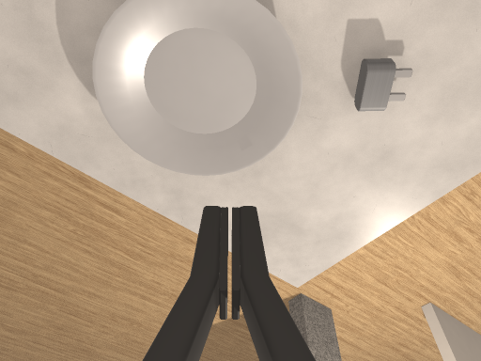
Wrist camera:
find the forward offset of the plug seen at (x=378, y=84) from the fingertips along the gripper's pointing direction
Give it in centimetres. A rough figure will do. Digits only.

21

The plate seen at (x=197, y=82) is how far from the camera? Give it in centimetres. A rough figure will do. Digits only.

32

Should the end effector go left or right so it's aligned with the plug seen at (x=378, y=84)?

right

How far past the fingertips, in the pointing direction, is the point at (x=9, y=21)? Give it in centimetres. A rough figure will do. Digits only.

23

Robot self-check: advance 10 cm in gripper direction; still short of the point at (x=402, y=36)?

yes

What is the remaining forward travel for the fingers to reach the point at (x=6, y=47)? Give it in centimetres. A rough figure will do. Digits only.

23

Which way should I jog the tool to line it up with the plate seen at (x=197, y=82), left or right?

left

